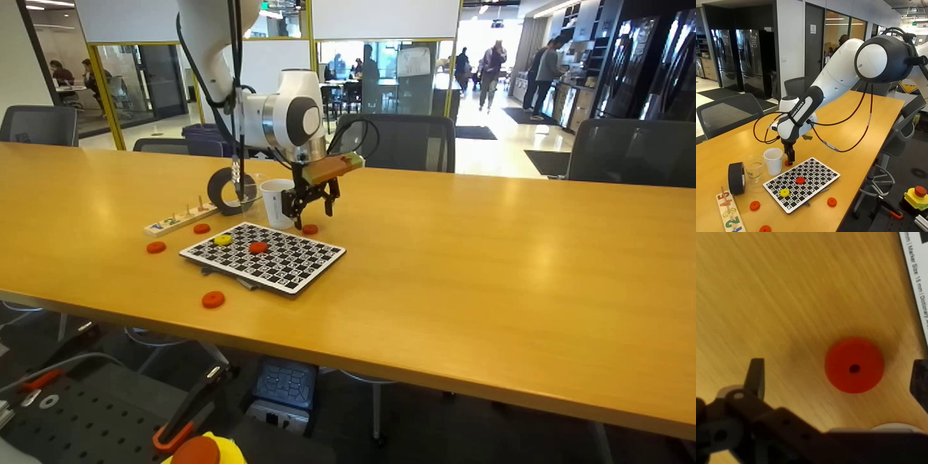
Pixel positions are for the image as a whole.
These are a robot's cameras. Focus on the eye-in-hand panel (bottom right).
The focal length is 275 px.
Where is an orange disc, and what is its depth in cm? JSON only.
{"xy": [854, 355], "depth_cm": 16.9}
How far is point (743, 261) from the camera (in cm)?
16.4
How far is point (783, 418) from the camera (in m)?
0.093
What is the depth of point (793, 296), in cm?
16.9
